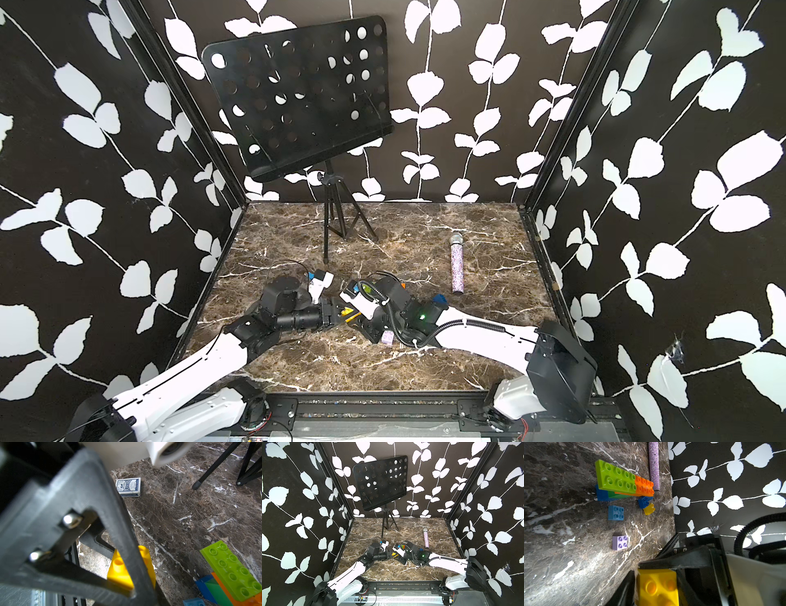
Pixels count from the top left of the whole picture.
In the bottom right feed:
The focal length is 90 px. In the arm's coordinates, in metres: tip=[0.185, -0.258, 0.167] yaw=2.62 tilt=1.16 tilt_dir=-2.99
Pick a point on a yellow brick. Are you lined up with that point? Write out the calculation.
Yellow brick: at (657, 585)
Where the gripper would land if lowered vertically: (580, 556)
Error right in the image ≈ -0.015 m, ignoring height (the point only appears right of the landing spot because of the viewpoint)
Error up in the image ≈ -0.002 m
Image right, in the arm's axes = (cos(yaw), sin(yaw)) = (cos(2.62), sin(2.62)) = (-0.867, 0.498)
Image up, in the arm's axes = (-sin(yaw), cos(yaw)) = (-0.498, -0.867)
Move = error right × image right + error up × image up = -0.015 × (-0.867, 0.498) + (-0.002) × (-0.498, -0.867) = (0.014, -0.006) m
New position = tip + move = (0.185, -0.258) + (0.014, -0.006) = (0.199, -0.264) m
Distance to move = √(0.014² + (-0.006)²) = 0.015 m
Lined up (within 0.02 m)? 0.015 < 0.02, so yes
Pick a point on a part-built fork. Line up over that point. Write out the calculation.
Part-built fork: at (623, 480)
Where the gripper would land if lowered vertically: (580, 556)
Error right in the image ≈ 0.004 m
Error up in the image ≈ 0.114 m
Image right, in the arm's axes = (cos(yaw), sin(yaw)) = (cos(2.62), sin(2.62)) = (-0.867, 0.498)
Image up, in the arm's axes = (-sin(yaw), cos(yaw)) = (-0.498, -0.867)
Move = error right × image right + error up × image up = 0.004 × (-0.867, 0.498) + 0.114 × (-0.498, -0.867) = (-0.060, -0.097) m
New position = tip + move = (0.185, -0.258) + (-0.060, -0.097) = (0.125, -0.355) m
Distance to move = √((-0.060)² + (-0.097)²) = 0.114 m
Lined up already (within 0.02 m)? 0.114 ≥ 0.02, so no
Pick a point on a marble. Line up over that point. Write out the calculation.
Marble: at (566, 527)
Where the gripper would land if lowered vertically: (580, 556)
Error right in the image ≈ -0.025 m
Error up in the image ≈ 0.050 m
Image right, in the arm's axes = (cos(yaw), sin(yaw)) = (cos(2.62), sin(2.62)) = (-0.867, 0.498)
Image up, in the arm's axes = (-sin(yaw), cos(yaw)) = (-0.498, -0.867)
Move = error right × image right + error up × image up = -0.025 × (-0.867, 0.498) + 0.050 × (-0.498, -0.867) = (-0.003, -0.056) m
New position = tip + move = (0.185, -0.258) + (-0.003, -0.056) = (0.182, -0.314) m
Distance to move = √((-0.003)² + (-0.056)²) = 0.056 m
Lined up already (within 0.02 m)? 0.056 ≥ 0.02, so no
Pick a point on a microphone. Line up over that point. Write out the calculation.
Microphone: at (654, 463)
Where the gripper would land if lowered vertically: (580, 556)
Error right in the image ≈ 0.212 m
Error up in the image ≈ 0.310 m
Image right, in the arm's axes = (cos(yaw), sin(yaw)) = (cos(2.62), sin(2.62)) = (-0.867, 0.498)
Image up, in the arm's axes = (-sin(yaw), cos(yaw)) = (-0.498, -0.867)
Move = error right × image right + error up × image up = 0.212 × (-0.867, 0.498) + 0.310 × (-0.498, -0.867) = (-0.338, -0.163) m
New position = tip + move = (0.185, -0.258) + (-0.338, -0.163) = (-0.153, -0.421) m
Distance to move = √((-0.338)² + (-0.163)²) = 0.375 m
Lined up already (within 0.02 m)? 0.375 ≥ 0.02, so no
